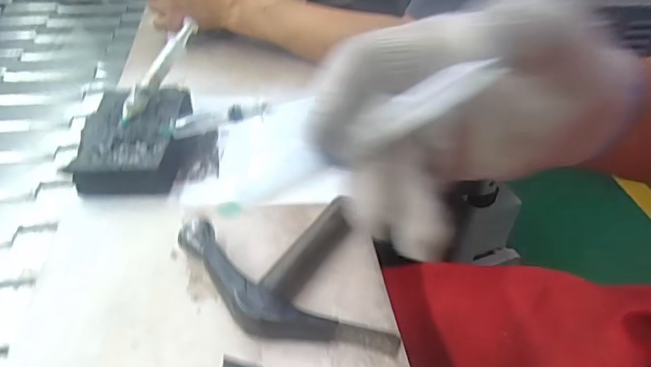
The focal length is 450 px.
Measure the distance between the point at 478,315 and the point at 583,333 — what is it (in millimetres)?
89

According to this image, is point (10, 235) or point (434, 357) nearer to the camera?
point (10, 235)

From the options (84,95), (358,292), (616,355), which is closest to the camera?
(358,292)

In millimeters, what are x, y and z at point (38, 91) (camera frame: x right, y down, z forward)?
(-403, -129, 629)

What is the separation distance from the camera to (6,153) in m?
0.523

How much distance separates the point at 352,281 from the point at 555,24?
1278 mm

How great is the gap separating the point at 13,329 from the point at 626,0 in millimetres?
1579

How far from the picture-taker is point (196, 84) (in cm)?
53.4

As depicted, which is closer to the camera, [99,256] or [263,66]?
[99,256]

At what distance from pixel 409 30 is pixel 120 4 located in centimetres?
61.4

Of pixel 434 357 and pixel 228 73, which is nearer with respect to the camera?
pixel 434 357

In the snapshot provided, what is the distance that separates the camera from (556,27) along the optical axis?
51.27 inches

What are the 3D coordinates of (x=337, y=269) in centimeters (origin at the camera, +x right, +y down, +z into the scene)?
(0.9, 6.4, 33.7)

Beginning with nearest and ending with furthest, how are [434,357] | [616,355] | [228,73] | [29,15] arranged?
1. [616,355]
2. [434,357]
3. [228,73]
4. [29,15]

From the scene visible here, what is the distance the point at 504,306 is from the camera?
443 mm

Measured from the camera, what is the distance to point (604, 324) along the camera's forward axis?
0.392m

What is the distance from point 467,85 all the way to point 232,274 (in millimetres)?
201

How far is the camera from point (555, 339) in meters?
0.401

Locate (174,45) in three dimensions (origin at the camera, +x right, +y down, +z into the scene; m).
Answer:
(-0.146, -0.133, 0.433)

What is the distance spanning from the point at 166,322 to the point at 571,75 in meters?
0.274

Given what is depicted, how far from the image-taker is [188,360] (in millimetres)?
283

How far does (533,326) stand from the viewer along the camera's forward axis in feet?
1.372

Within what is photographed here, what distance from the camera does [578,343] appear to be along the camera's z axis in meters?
0.389
